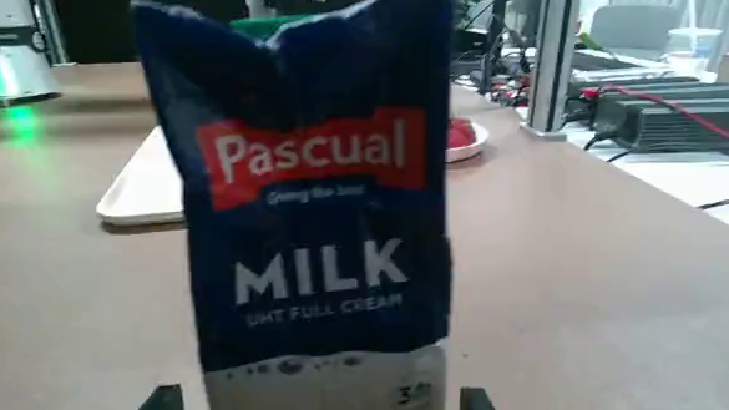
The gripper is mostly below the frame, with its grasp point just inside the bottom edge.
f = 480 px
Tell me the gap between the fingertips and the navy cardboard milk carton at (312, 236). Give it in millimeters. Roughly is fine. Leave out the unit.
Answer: 64
